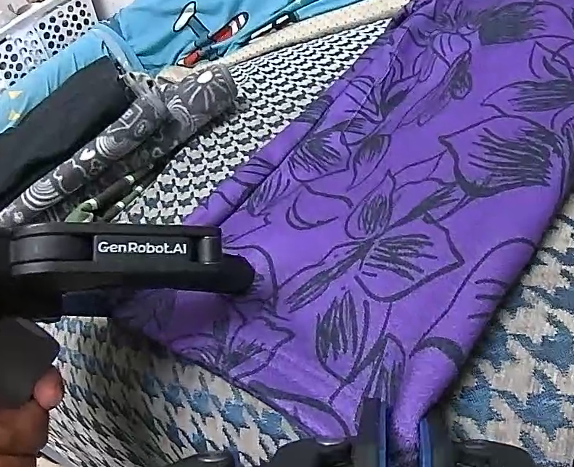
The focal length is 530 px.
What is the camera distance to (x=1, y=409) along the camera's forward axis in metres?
0.20

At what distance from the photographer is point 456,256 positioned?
19.5cm

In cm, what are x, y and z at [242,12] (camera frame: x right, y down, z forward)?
(-7.8, -33.0, 77.2)

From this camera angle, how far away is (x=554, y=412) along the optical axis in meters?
0.15

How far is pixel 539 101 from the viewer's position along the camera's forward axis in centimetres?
25.1

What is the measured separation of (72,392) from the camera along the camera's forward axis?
0.34 m

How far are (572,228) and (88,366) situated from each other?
29.3 cm

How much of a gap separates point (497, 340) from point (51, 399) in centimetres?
18.9

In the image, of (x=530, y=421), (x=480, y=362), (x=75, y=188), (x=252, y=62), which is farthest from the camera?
(x=252, y=62)

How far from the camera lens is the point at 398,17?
0.41 meters

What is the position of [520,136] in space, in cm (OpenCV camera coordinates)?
(10.7, -4.7, 23.6)

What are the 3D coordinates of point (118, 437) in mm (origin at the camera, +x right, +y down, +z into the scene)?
(-109, 122, 311)

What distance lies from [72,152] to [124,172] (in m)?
0.06

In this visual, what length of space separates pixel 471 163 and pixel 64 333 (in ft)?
0.97

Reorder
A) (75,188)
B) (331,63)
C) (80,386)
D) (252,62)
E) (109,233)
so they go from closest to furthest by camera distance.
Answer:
(109,233) → (80,386) → (75,188) → (331,63) → (252,62)

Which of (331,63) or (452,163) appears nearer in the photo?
(452,163)

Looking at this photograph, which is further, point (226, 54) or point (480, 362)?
point (226, 54)

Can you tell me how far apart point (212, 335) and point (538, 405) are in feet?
0.50

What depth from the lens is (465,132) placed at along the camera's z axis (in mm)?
265

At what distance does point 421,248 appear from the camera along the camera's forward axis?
0.686 ft

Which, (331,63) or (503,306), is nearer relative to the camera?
(503,306)

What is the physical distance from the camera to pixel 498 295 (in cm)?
17.5

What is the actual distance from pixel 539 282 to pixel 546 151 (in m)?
0.07
